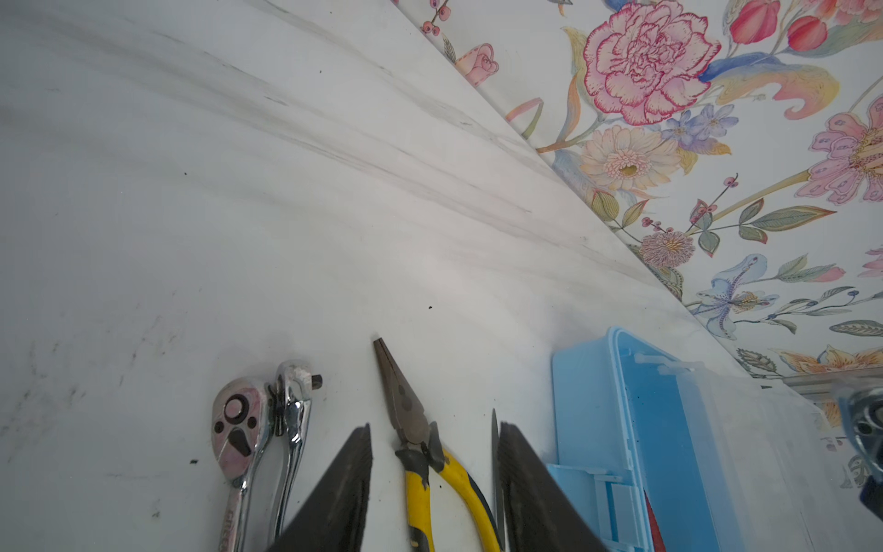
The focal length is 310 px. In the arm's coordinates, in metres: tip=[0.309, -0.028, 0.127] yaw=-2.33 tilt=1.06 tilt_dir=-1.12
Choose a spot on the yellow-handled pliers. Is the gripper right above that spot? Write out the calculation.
Yellow-handled pliers: at (421, 453)
Where the gripper would land: (323, 447)
Offset right in the picture ≈ 0.059 m
Offset up in the picture ≈ -0.003 m
Picture right, in the arm's axes = (cos(yaw), sin(yaw)) = (cos(-2.33), sin(-2.33)) = (-0.688, -0.725)
Picture up, in the arm's axes = (-sin(yaw), cos(yaw)) = (0.725, -0.688)
Move = offset right · picture right + offset up · picture up = 0.059 · (-0.688, -0.725) + (-0.003) · (0.725, -0.688) = (-0.043, -0.041) m
New position = tip + move = (0.309, -0.028) + (-0.043, -0.041) = (0.266, -0.069) m
Distance to move = √((-0.043)² + (-0.041)²) = 0.059 m
Lined up (within 0.02 m)? 0.059 ≥ 0.02, so no
